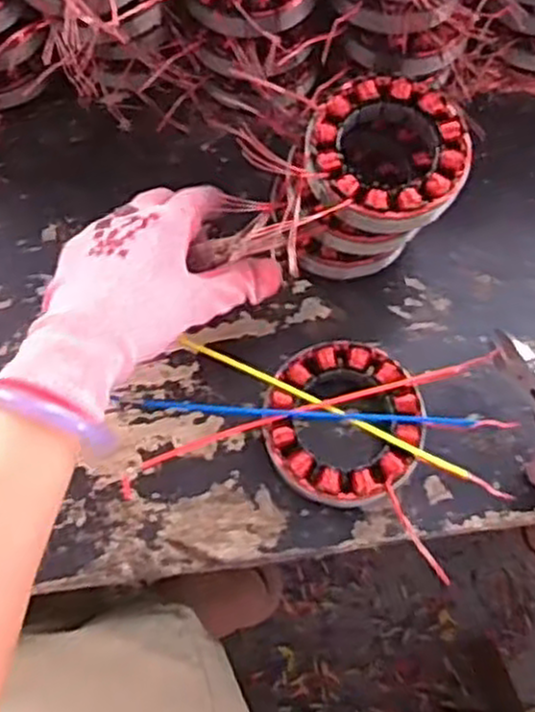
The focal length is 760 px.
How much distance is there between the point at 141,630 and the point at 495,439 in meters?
0.262

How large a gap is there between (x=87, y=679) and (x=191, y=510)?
0.135m

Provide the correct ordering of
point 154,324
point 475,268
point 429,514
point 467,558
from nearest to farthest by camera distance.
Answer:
point 154,324 < point 429,514 < point 475,268 < point 467,558

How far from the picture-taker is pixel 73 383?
0.353 metres

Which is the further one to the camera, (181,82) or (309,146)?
(181,82)

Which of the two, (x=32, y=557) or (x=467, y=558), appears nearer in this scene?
(x=32, y=557)

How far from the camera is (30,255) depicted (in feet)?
1.605

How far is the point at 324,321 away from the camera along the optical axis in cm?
47.3

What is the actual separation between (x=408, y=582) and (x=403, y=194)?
0.675 m

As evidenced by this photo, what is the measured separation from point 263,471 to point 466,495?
0.114m

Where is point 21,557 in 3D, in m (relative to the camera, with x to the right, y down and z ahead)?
(-0.108, 0.087, 0.344)

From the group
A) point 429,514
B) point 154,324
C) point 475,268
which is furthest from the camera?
point 475,268

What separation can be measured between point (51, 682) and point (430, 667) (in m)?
0.593

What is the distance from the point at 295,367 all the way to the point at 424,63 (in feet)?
0.687

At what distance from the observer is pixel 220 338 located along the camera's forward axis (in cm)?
46.8

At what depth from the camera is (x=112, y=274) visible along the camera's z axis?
0.378 meters

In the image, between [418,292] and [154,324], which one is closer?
[154,324]

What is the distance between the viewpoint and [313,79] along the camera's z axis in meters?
0.503

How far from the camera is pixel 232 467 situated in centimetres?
44.7

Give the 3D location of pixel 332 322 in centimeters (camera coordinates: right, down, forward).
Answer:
(4.0, -2.1, 47.3)

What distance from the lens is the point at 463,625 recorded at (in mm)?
952

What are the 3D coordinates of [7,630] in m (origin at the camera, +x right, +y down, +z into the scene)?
(-0.110, 0.115, 0.334)

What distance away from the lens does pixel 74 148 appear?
508 millimetres
